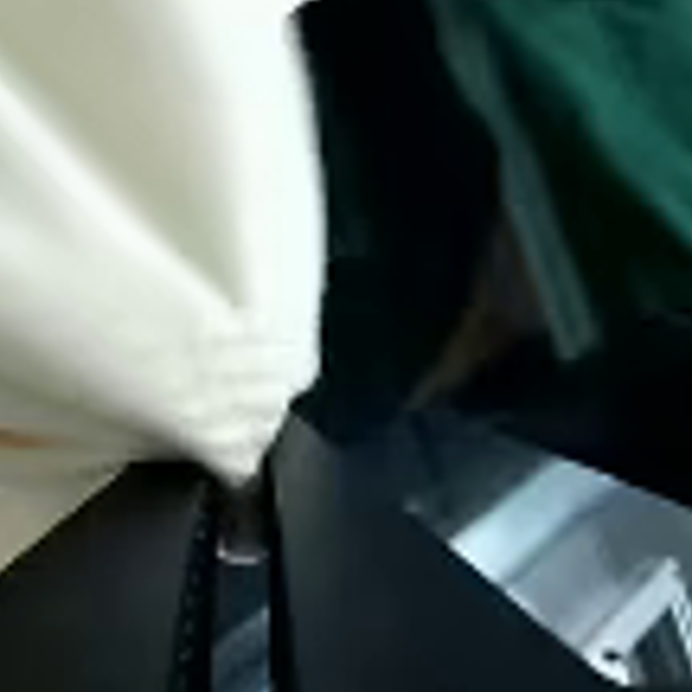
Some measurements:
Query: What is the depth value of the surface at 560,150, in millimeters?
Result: 866 mm.
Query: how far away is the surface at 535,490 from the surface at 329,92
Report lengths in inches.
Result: 10.1 in.
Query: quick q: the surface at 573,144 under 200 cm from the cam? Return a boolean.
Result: True
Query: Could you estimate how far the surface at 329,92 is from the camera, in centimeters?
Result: 80.5 cm.
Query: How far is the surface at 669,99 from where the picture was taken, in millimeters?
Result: 882 mm.
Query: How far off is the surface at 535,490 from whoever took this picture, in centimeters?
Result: 88.9 cm.
